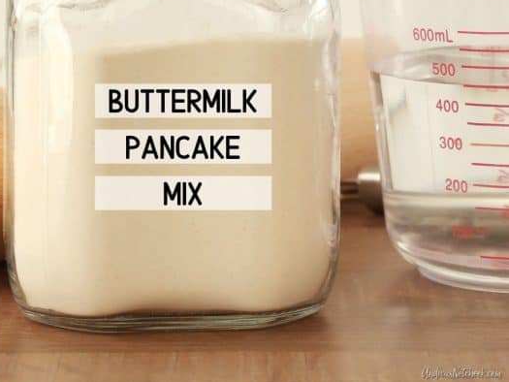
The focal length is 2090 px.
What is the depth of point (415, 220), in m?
0.712
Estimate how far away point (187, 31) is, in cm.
66.7
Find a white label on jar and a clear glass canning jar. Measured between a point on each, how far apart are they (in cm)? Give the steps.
White label on jar: at (182, 193), depth ≈ 66.4 cm
Clear glass canning jar: at (169, 63), depth ≈ 66.4 cm
Difference in the image plane ≈ 4.2 cm
Depth difference = 66.4 − 66.4 = 0.0 cm
Straight-line distance = √(difference in the image plane² + depth difference²) = √(4.2² + 0.0²) = 4.2 cm
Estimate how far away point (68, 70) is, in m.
0.667
